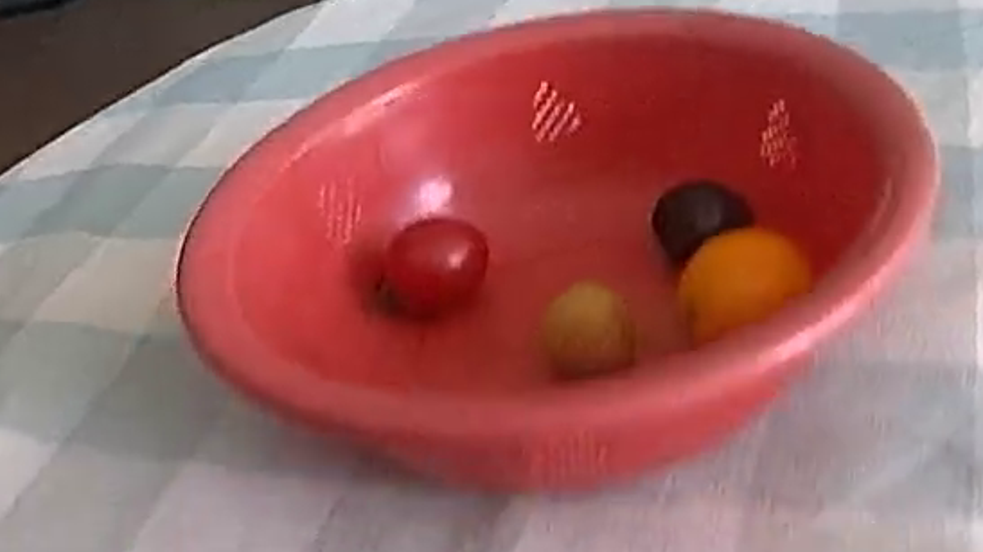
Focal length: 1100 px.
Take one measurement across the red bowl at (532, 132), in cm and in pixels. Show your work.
Actual span ≈ 18.1 cm
Opposite edges: (198, 349), (934, 153)
Span in the image = sqrt((934 - 198)^2 + (349 - 153)^2) = 762 px
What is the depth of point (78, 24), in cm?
239.8
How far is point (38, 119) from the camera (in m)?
2.02
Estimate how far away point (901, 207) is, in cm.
23.2
